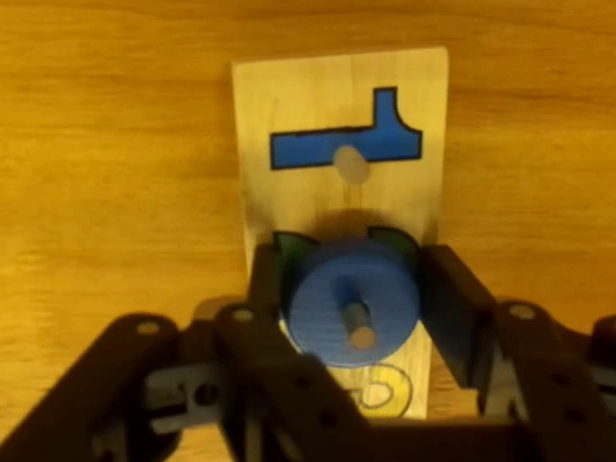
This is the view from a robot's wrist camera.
If I'm looking through this camera, how far away is point (342, 270)? Approximately 6.0 inches
If I'm looking through this camera, how far away is point (172, 9)? Approximately 5.7 inches
If I'm looking through this camera, how far away is point (60, 331)? Approximately 7.0 inches
If I'm looking through this camera, how far away is point (166, 411)? Approximately 4.4 inches
If I'm looking through this camera, how far away is point (115, 224)? Approximately 6.6 inches
If I'm looking through this camera, how far away is point (17, 204)? Approximately 6.3 inches
What's the length of the vector from point (17, 204) to point (496, 427)? Approximately 5.1 inches
